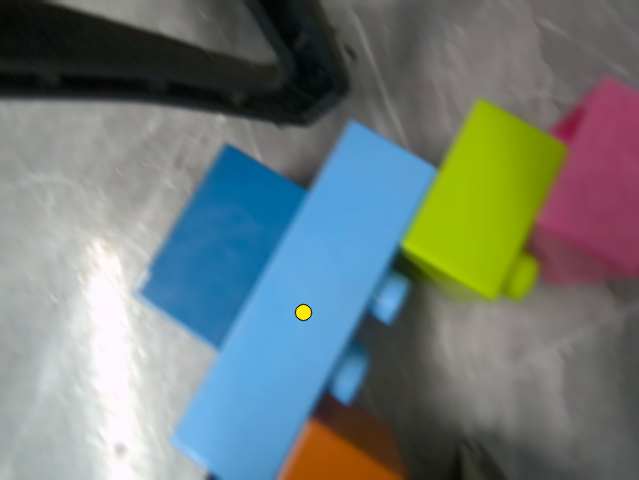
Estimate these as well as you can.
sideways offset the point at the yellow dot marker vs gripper left 8 millimetres
